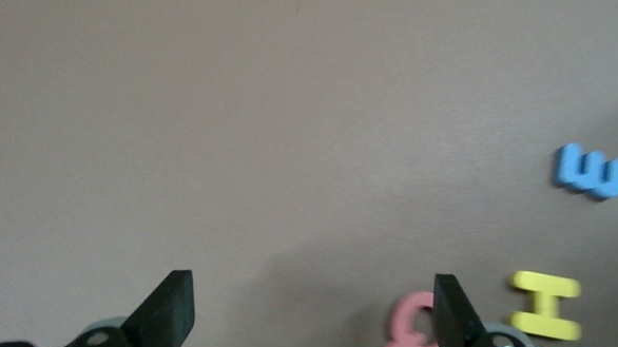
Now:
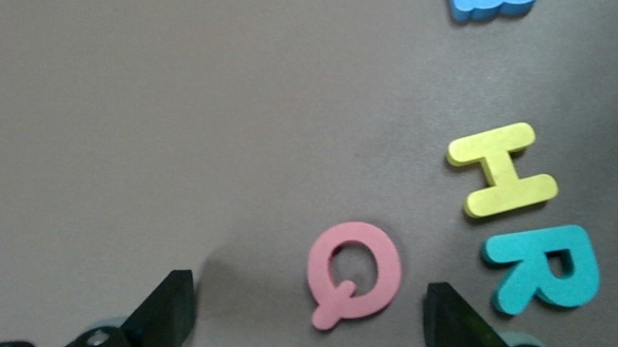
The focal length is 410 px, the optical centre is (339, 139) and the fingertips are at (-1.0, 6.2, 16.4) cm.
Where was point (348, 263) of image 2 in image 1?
[424, 321]
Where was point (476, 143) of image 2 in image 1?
[537, 281]
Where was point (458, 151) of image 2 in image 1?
[522, 280]
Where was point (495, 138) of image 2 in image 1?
[551, 283]
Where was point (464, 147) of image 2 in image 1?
[528, 279]
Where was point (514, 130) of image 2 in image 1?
[567, 284]
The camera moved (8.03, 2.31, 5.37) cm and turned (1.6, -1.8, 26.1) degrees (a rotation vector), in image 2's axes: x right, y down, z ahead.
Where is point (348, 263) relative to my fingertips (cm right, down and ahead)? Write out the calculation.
Match in image 1: (424, 321)
Lens distortion: small
Without the rotation = (424, 321) rotated by (-1.6, 1.8, -26.1) degrees = (514, 276)
Parallax in x = 514 − 348 = 166 px
Pixels from centre = 514 − 339 = 175 px
Depth = (focal length × move right − pixels from centre × move ahead) ÷ parallax = (410 × 8.03 − 175 × 5.37) ÷ 166 = (3292.3 − 939.75) ÷ 166 = 2352.55 ÷ 166 = 14.2 cm
Right of the camera = (x − centre x) × depth ÷ focal length = (348 − 339) × 14.2 ÷ 410 = 0.3 cm
Down from the camera = (y − centre y) × depth ÷ focal length = (263 − 139) × 14.2 ÷ 410 = 4.3 cm
Offset = (right, down, depth) − fingertips = (0.3, 4.3, 14.2) − (-1.0, 6.2, 16.4) = (1.3, -1.9, -2.2) cm
Between the fingers? no
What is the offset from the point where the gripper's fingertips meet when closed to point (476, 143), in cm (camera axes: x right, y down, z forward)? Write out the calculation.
Match in image 1: (537, 281)
Lens distortion: small
Without the rotation = (537, 281) rotated by (-1.6, 1.8, -26.1) degrees = (600, 189)
Parallax in x = 600 − 476 = 124 px
Pixels from centre = 600 − 339 = 261 px
Depth = (focal length × move right − pixels from centre × move ahead) ÷ parallax = (410 × 8.03 − 261 × 5.37) ÷ 124 = (3292.3 − 1401.57) ÷ 124 = 1890.73 ÷ 124 = 15.2 cm
Right of the camera = (x − centre x) × depth ÷ focal length = (476 − 339) × 15.2 ÷ 410 = 5.1 cm
Down from the camera = (y − centre y) × depth ÷ focal length = (143 − 139) × 15.2 ÷ 410 = 0.1 cm
Offset = (right, down, depth) − fingertips = (5.1, 0.1, 15.2) − (-1.0, 6.2, 16.4) = (6.1, -6.1, -1.2) cm
Between the fingers? no
